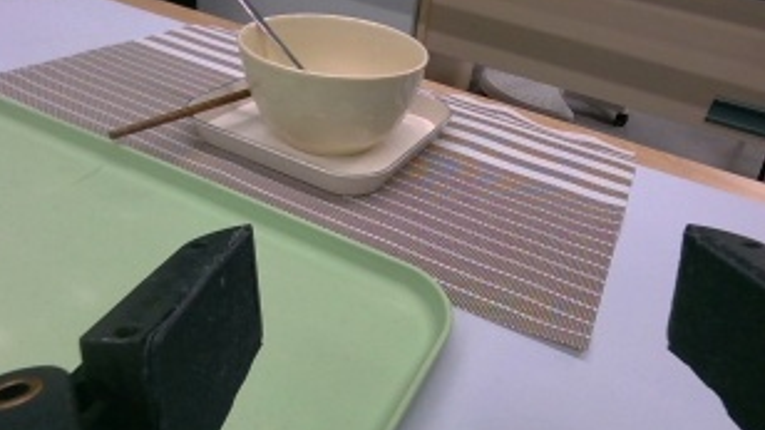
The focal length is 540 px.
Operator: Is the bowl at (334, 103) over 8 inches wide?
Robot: no
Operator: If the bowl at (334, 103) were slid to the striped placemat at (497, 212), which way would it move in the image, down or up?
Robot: down
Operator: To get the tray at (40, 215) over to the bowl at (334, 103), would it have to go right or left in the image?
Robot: right
